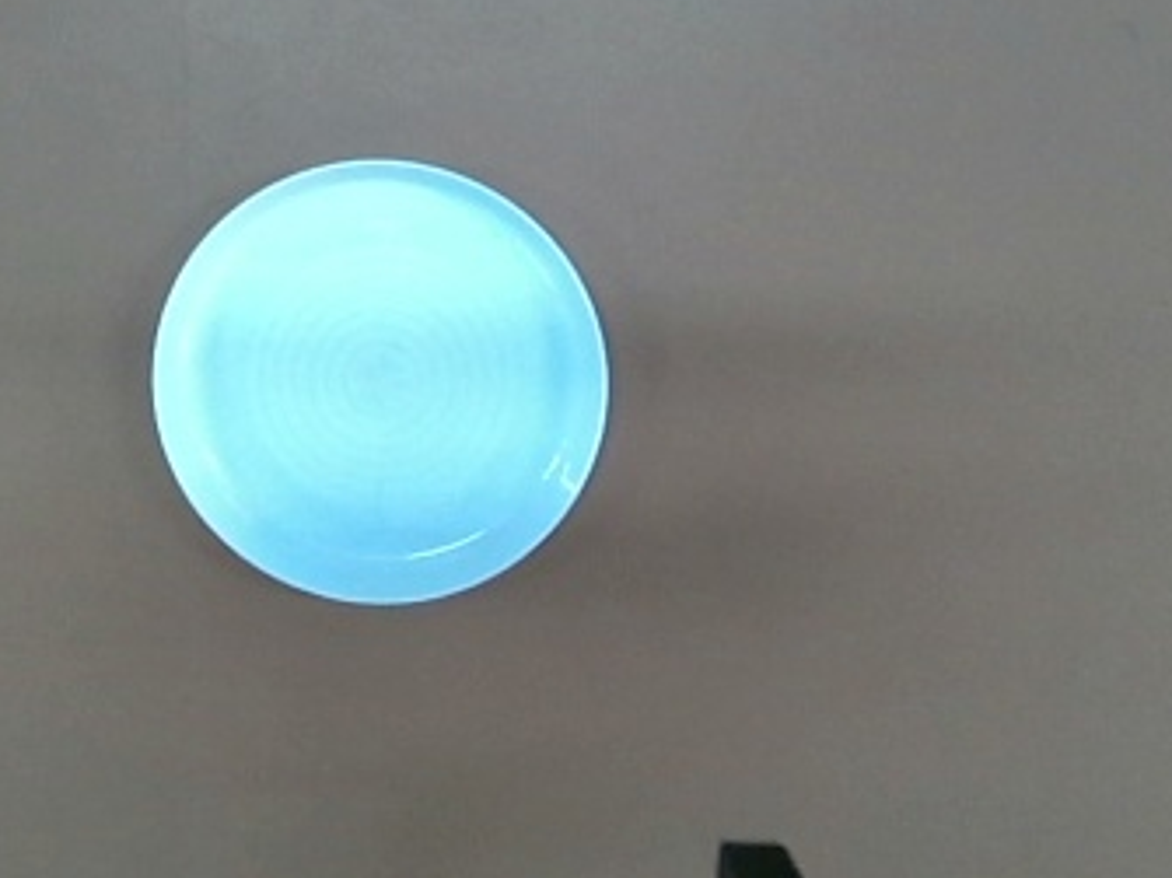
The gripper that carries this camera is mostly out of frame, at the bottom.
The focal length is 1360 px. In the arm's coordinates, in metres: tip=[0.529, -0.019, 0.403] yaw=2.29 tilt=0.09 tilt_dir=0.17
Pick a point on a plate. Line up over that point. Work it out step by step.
Plate: pixel (379, 379)
Going straight down, the gripper lands at: (431, 339)
Error right in the picture ≈ -0.022 m
Error up in the picture ≈ -0.016 m
Picture right, in the arm's axes = (cos(yaw), sin(yaw)) = (cos(2.29), sin(2.29)) = (-0.659, 0.752)
Picture up, in the arm's axes = (-sin(yaw), cos(yaw)) = (-0.752, -0.659)
Move = error right * picture right + error up * picture up = -0.022 * (-0.659, 0.752) + (-0.016) * (-0.752, -0.659) = (0.027, -0.006) m
Goal = tip + move = (0.529, -0.019) + (0.027, -0.006) = (0.556, -0.025) m
Length of the move = sqrt(0.027^2 + (-0.006)^2) = 0.028 m
Lined up already (within 0.02 m)? 0.028 >= 0.02, so no
